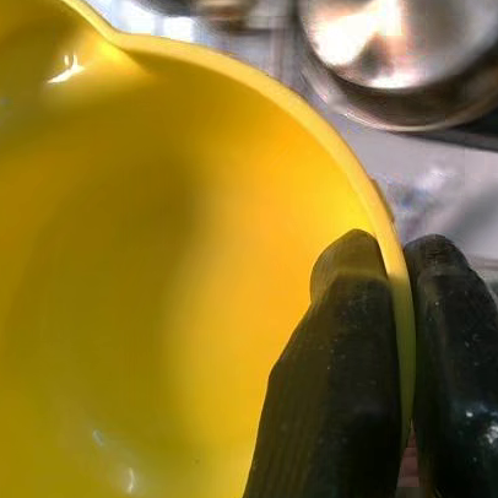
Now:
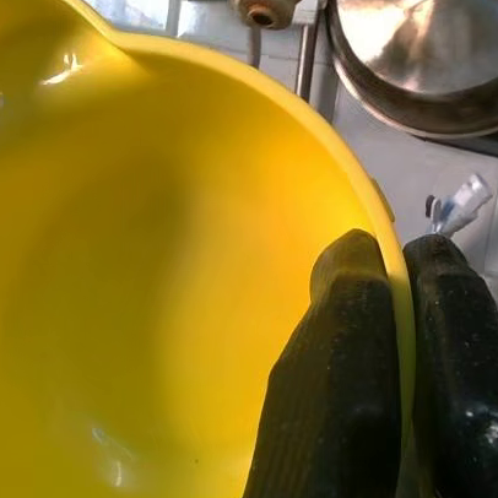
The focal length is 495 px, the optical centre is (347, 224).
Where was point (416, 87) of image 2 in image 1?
[381, 84]
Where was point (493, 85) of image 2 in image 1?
[452, 78]
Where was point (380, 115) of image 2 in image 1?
[349, 112]
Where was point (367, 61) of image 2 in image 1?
[335, 62]
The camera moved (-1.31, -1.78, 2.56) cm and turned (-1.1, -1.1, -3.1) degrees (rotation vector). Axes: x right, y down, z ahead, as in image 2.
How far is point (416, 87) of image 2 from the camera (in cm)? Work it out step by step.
Same point in image 1: (381, 84)
Lens distortion: small
With the camera's turn undone = (381, 84) rotated by (1.1, 1.1, 3.1) degrees = (399, 76)
Shift in x = 399 − 416 = -17 px
Pixels from centre = 399 − 347 = 52 px
Depth = (focal length × move right − pixels from centre × move ahead) ÷ shift = (495 × (-1.31) − 52 × 2.56) ÷ (-17) = (-648.45 − 133.12) ÷ (-17) = -781.57 ÷ (-17) = 46.0 cm
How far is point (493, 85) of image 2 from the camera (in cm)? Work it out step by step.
Same point in image 1: (452, 78)
Lens distortion: small
With the camera's turn undone = (452, 78) rotated by (1.1, 1.1, 3.1) degrees = (471, 73)
Shift in x = 471 − 493 = -22 px
Pixels from centre = 471 − 347 = 124 px
Depth = (focal length × move right − pixels from centre × move ahead) ÷ shift = (495 × (-1.31) − 124 × 2.56) ÷ (-22) = (-648.45 − 317.44) ÷ (-22) = -965.89 ÷ (-22) = 43.9 cm
